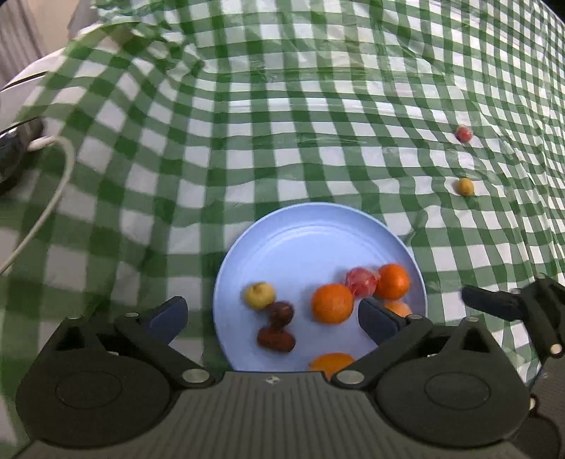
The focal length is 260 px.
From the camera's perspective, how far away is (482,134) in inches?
14.59

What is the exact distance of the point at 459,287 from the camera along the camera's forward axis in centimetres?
24.6

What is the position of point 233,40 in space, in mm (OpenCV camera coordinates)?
(-71, -339, 363)

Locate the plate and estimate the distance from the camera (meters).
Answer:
(318, 226), 0.269 meters

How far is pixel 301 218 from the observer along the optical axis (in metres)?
0.267

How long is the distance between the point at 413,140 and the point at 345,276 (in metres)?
0.273

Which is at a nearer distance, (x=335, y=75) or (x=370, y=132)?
(x=370, y=132)

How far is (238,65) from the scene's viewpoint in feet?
1.303

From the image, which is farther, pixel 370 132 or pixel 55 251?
pixel 370 132

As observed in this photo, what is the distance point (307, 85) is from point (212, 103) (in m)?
0.171

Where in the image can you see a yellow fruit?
(259, 295)

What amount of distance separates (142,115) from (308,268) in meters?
0.263

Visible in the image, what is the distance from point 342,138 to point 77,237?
34.3 centimetres

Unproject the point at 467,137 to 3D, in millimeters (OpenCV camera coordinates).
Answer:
(349, -176, 356)

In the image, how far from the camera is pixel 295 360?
8.36 inches

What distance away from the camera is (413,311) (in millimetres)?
220

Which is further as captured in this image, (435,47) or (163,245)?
(435,47)

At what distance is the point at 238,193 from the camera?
0.296 metres

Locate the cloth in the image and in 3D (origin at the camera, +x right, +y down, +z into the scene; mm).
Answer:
(283, 106), at (14, -203, 379)

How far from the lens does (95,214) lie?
185mm
